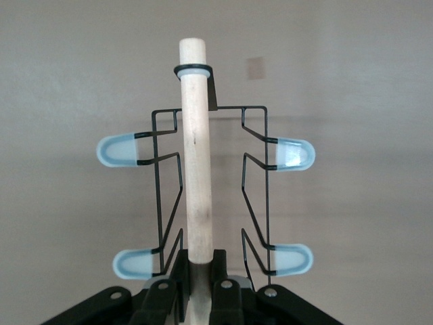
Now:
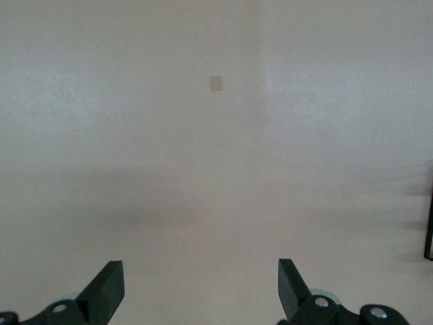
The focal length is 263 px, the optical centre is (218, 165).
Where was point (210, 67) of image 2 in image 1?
[247, 44]
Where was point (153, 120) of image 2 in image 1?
[168, 124]
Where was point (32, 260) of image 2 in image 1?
[20, 307]
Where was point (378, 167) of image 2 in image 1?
out of view
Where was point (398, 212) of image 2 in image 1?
out of view
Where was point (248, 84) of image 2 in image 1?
[303, 68]
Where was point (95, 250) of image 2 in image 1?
hidden
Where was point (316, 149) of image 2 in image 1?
[404, 159]
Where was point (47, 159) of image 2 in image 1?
[31, 179]
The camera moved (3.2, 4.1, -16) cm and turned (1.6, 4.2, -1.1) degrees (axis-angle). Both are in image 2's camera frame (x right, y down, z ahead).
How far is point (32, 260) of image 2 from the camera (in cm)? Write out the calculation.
In image 1: (20, 307)
Lens distortion: small
Without the rotation = (20, 307) rotated by (-1.6, -4.2, 1.1) degrees = (-19, 322)
Disparity in y = 322 - 260 = 62 px
Pixels from centre = 322 - 165 = 157 px
Depth = (focal length × move down - pixels from centre × move ahead) / disparity = (263 × 4.1 - 157 × (-16)) / 62 = (1078.3 - (-2512)) / 62 = 3590.3 / 62 = 57.9 cm
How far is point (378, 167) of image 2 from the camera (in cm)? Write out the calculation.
In image 1: out of view, so can't triangulate
Estimated depth ≈ 55.6 cm
